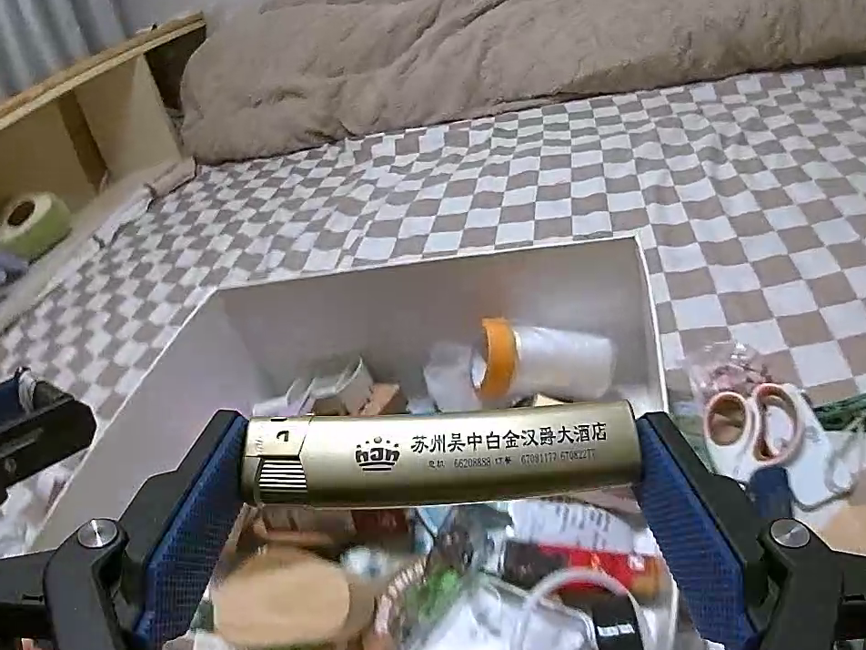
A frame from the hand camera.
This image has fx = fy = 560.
Is the gold lighter nearer to the camera than the checkered sheet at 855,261, or the other way round? Use a full sentence.
Comparing the checkered sheet and the gold lighter, the smaller distance from the camera belongs to the gold lighter.
Teleop here, how wide is the gold lighter so I can set the jaws? I need it in inches. Use a full sentence.
The width of the gold lighter is 0.7 inches.
how far is it the checkered sheet at 855,261 to the gold lighter at 567,446
I need it in inches. Use a full sentence.
Taking depth into account, the checkered sheet at 855,261 and the gold lighter at 567,446 are 17.0 inches apart.
